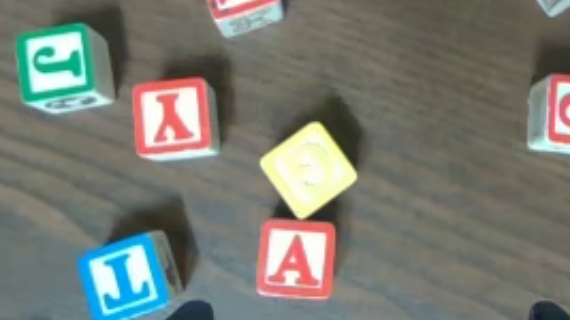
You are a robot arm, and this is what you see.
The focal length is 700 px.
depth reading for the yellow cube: 288 mm.
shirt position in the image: Shirt not visible.
